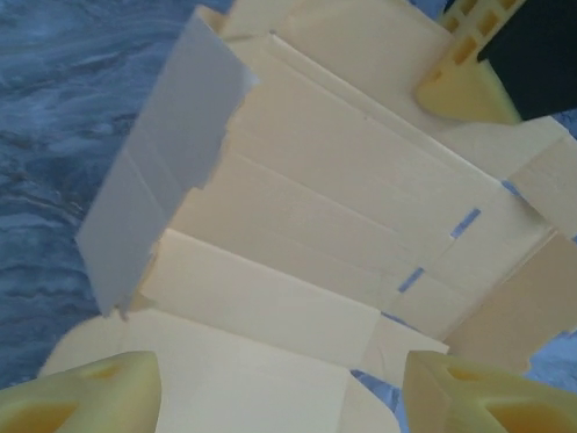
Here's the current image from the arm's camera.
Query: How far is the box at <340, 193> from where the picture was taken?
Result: Around 213 mm.
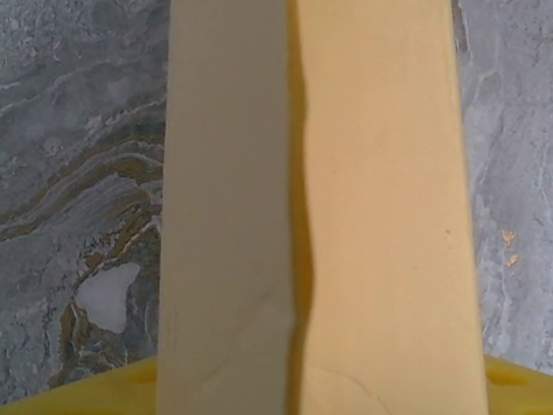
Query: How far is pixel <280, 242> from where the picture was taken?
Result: Around 61 mm.
